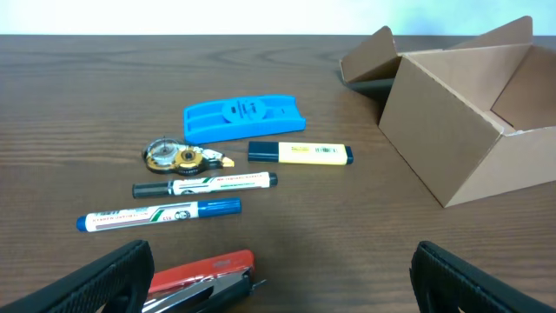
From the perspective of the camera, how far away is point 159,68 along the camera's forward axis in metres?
0.456

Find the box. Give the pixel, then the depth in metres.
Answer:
(460, 113), 0.240 metres

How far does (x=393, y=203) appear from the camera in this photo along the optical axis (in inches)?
11.15

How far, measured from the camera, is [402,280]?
0.228 m

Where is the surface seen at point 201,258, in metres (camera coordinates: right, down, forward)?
(-0.065, 0.084, 0.234)

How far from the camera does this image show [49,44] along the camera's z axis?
1.636ft

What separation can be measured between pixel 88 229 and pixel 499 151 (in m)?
0.353

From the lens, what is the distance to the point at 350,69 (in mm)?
409

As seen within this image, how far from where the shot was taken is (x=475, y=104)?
14.82 inches

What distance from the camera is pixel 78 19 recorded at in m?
0.520

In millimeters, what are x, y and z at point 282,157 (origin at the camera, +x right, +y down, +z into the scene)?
(3, 1, 306)

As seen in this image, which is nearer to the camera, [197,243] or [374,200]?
[197,243]

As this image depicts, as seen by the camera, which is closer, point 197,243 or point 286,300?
point 286,300

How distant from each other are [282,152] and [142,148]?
0.161 metres

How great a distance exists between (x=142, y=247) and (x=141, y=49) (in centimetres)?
51.0

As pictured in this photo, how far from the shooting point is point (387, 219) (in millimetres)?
269

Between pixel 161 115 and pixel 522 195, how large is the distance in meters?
0.431

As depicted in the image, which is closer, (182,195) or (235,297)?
(235,297)

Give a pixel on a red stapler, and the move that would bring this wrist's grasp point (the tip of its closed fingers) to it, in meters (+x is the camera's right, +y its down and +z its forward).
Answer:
[201, 269], offset (-0.057, 0.050, 0.113)
